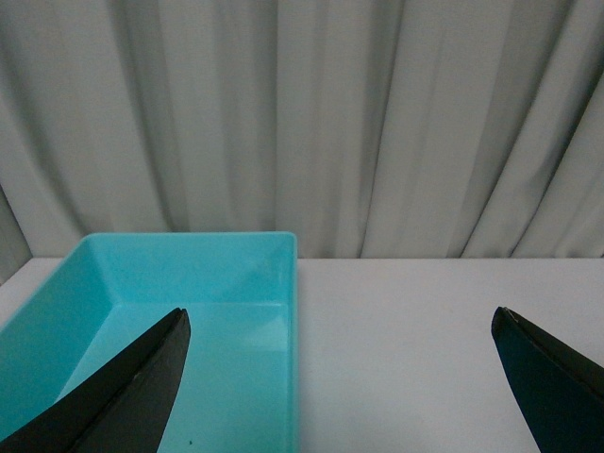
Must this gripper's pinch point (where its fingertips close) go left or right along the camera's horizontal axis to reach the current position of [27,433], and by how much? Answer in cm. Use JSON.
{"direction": "left", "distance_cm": 5.2}

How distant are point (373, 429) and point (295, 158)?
0.308 metres

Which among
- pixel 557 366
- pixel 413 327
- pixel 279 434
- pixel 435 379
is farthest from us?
pixel 413 327

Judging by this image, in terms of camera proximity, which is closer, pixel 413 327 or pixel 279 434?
pixel 279 434

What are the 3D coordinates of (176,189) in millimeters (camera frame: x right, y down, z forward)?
(-167, -57, 499)

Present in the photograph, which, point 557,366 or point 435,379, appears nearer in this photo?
point 557,366

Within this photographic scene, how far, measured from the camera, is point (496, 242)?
573 mm

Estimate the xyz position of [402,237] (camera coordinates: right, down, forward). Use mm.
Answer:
(148, 8, 554)

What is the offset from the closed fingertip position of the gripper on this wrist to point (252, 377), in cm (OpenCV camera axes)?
(-5.9, 12.7, 27.9)

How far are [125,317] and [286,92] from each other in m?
0.326

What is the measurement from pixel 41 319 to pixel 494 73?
20.77 inches

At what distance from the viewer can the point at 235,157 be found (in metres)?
0.466

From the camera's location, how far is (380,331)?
44.9 centimetres

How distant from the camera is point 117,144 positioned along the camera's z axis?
1.451ft

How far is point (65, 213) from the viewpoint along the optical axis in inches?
19.93

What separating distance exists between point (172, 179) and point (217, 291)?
15.8cm

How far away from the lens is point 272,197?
51.1 cm

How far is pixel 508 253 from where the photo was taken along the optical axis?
0.588m

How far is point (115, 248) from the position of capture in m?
0.435

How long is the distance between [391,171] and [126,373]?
1.474 feet

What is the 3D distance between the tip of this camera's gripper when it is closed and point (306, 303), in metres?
0.393

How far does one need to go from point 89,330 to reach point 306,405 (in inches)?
9.95

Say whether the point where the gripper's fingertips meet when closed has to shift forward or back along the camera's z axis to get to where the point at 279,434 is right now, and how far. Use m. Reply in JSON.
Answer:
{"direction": "forward", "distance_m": 0.229}

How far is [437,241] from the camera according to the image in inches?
22.11

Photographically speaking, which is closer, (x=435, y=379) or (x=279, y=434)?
(x=279, y=434)

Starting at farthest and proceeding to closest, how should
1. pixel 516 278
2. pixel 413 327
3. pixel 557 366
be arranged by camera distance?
pixel 516 278 > pixel 413 327 > pixel 557 366

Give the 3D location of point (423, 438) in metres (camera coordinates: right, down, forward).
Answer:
(0.109, 0.186, 0.336)
